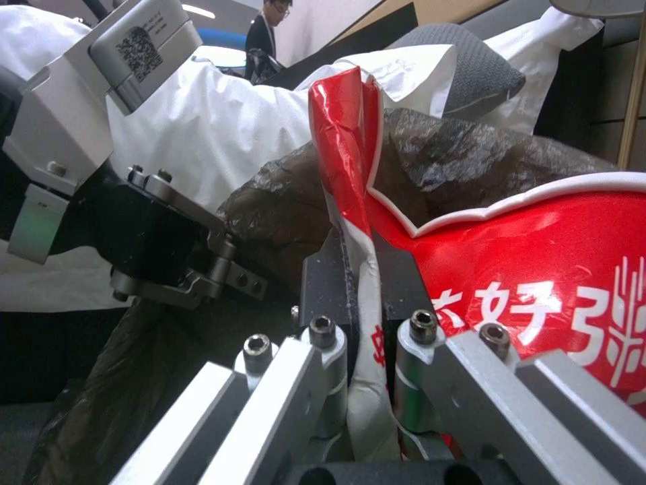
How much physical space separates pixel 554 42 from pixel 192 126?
0.71m

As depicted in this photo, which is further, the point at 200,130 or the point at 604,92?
the point at 604,92

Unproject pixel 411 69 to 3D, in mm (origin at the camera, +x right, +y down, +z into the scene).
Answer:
(116, -174, 429)

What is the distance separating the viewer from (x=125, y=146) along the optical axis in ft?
1.09

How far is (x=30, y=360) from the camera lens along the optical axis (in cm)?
35.2

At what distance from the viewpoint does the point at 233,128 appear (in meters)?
0.36

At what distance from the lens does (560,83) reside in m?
0.68

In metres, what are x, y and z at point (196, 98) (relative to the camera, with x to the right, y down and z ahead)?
(-0.138, -0.119, 0.350)

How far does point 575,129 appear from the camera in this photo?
675mm

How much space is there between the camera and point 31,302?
0.36 meters

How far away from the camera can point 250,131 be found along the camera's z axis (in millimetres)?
370

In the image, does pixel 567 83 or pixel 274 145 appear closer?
pixel 274 145

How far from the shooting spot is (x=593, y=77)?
65.7 cm

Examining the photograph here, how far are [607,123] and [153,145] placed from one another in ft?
2.66

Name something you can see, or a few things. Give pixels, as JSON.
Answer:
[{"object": "wrapper", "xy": [537, 270]}]

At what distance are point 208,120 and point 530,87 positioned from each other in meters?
0.63

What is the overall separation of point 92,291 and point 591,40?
0.93 metres

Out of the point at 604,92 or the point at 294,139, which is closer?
the point at 294,139
